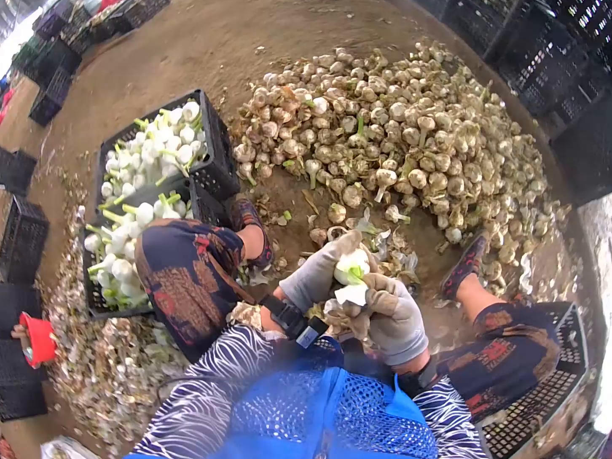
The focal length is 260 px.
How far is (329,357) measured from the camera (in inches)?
14.25

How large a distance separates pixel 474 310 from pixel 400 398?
37.0 cm

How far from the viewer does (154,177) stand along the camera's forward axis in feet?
2.14

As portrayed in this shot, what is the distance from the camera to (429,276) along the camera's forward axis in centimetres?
68.9

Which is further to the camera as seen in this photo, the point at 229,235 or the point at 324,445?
the point at 229,235

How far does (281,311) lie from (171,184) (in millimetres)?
475

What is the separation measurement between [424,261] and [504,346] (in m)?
0.44

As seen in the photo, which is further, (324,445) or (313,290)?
(313,290)

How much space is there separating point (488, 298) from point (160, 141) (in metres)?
0.95

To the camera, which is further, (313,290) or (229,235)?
(229,235)

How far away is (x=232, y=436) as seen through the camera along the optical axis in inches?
7.31

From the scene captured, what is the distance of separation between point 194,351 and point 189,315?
6.6 centimetres

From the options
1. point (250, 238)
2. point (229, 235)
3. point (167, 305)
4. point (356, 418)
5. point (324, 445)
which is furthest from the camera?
point (250, 238)

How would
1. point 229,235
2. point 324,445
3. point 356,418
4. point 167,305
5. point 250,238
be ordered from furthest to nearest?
point 250,238
point 229,235
point 167,305
point 356,418
point 324,445

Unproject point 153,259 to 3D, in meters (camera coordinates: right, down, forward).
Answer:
(-0.210, 0.041, 0.313)

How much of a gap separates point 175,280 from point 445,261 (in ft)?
2.29

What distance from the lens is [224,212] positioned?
0.78 m

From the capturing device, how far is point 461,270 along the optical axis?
0.63m

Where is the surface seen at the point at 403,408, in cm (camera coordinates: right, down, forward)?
(12.2, 22.0, 24.7)

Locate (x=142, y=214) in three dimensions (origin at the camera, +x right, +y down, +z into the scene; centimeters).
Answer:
(-42.0, -4.1, 57.2)

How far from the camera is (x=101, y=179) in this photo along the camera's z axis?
66.7 centimetres

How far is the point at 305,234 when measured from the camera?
778 millimetres

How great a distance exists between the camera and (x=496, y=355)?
288 mm
